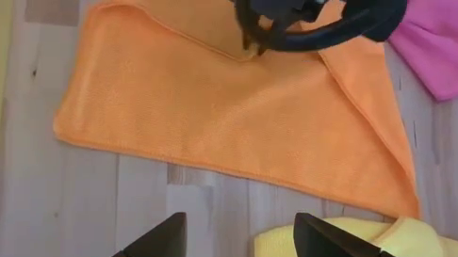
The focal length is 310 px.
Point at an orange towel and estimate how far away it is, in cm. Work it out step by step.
Position in the image: (283, 119)
Endpoints: (77, 55), (403, 129)
Size in pixels = sqrt((403 - 77)^2 + (129 - 55)^2) = 334 px
Real size: about 34.5 cm
Depth = focal length * real size / size in pixels = 310 * 34.5 / 334 = 32.0 cm
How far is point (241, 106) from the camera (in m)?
0.307
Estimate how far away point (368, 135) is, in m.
0.331
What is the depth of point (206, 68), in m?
0.305
